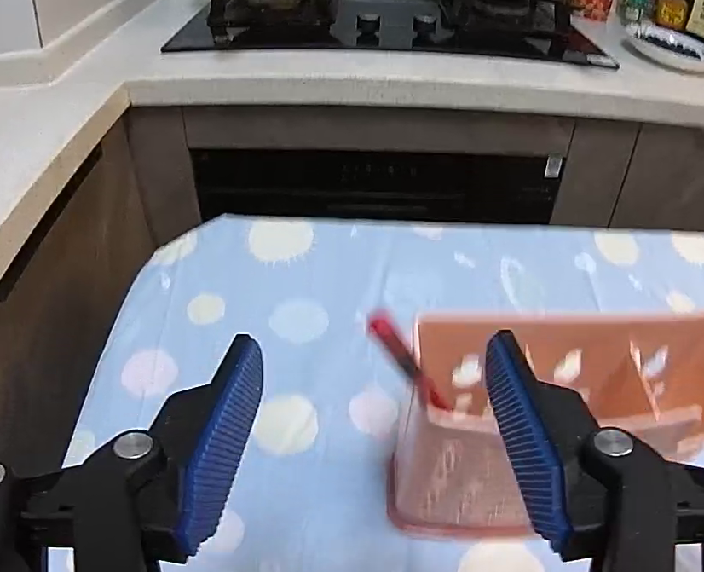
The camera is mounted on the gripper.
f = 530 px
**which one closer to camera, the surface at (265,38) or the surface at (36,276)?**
the surface at (36,276)

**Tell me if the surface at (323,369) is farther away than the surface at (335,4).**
nope

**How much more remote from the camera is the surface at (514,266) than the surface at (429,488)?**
8.3 in

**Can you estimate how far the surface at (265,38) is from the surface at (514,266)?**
21.8 in

